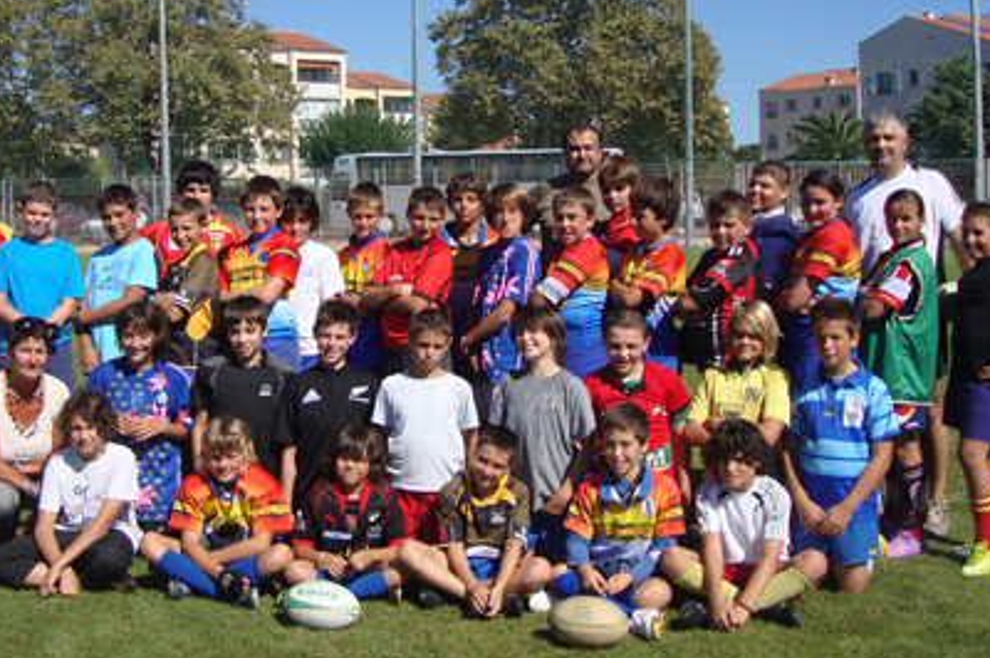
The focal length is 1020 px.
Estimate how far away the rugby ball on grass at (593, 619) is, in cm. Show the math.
Edge pixels: (547, 621), (628, 621)
Actual size ≈ 31.2 cm
Size in the image = 628 - 547 = 81 px
Distance = focal length · actual size / size in the image = 1020 · 31.2 / 81 = 392.9 cm
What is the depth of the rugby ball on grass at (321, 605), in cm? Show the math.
Edge pixels: (281, 605), (359, 605)
Actual size ≈ 32.0 cm
Size in the image = 359 - 281 = 78 px
Distance = focal length · actual size / size in the image = 1020 · 32.0 / 78 = 418.5 cm
